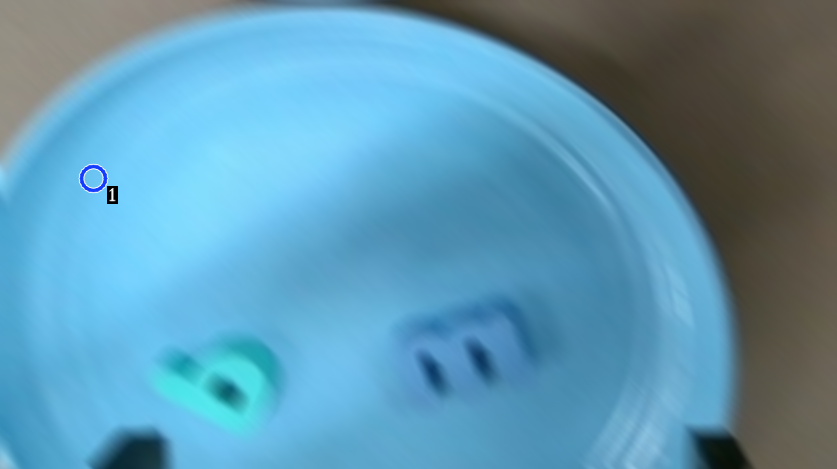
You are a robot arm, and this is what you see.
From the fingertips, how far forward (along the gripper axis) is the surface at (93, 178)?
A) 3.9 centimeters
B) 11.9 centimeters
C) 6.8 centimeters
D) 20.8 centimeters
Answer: C
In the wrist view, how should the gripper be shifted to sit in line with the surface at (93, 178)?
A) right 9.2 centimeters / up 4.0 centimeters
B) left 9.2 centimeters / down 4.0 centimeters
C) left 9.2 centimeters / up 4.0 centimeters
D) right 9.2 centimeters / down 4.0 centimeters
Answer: C
